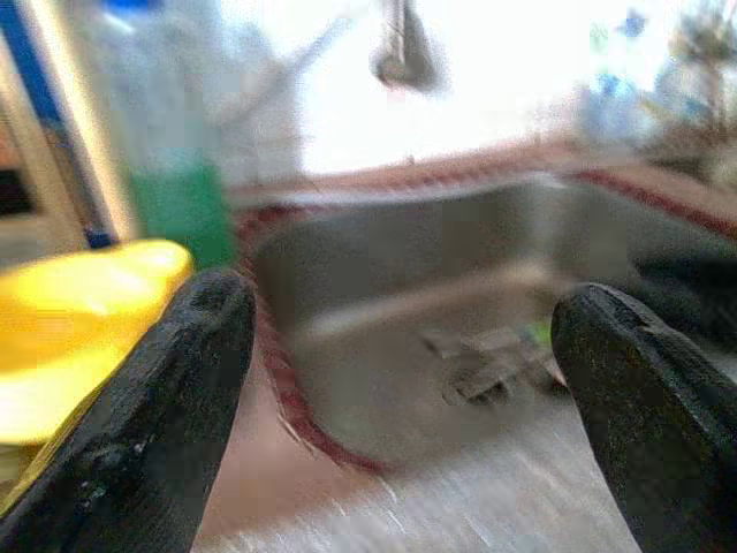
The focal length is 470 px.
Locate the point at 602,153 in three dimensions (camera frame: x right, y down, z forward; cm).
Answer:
(28.1, -15.0, 55.5)

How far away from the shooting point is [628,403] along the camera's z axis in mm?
75

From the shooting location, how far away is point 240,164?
48.7 cm

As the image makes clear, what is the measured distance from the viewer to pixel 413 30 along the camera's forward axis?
49.8 centimetres

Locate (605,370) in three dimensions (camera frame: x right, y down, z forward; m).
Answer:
(0.041, 0.016, 0.081)

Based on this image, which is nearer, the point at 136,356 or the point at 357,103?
the point at 136,356

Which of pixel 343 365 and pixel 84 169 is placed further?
pixel 343 365

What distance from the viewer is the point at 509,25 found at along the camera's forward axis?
1.780 feet

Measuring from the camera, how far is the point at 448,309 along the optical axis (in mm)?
542

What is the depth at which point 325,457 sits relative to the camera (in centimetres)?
21.1

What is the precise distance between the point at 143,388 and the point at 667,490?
76mm

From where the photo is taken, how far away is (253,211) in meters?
0.45

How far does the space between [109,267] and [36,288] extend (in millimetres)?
36

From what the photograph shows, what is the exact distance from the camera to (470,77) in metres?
0.55

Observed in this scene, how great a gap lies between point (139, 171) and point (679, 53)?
0.63 meters

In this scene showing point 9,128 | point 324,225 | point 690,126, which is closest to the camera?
point 9,128

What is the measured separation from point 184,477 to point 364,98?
49.8cm

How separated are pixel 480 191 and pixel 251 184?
253 millimetres

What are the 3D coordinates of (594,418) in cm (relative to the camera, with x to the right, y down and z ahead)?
(4.1, 2.6, 8.4)

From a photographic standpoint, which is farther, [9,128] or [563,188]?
[563,188]

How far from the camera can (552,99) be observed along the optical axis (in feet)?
2.02

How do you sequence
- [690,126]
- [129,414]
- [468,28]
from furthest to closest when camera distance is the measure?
[690,126], [468,28], [129,414]

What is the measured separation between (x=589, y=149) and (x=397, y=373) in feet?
1.19
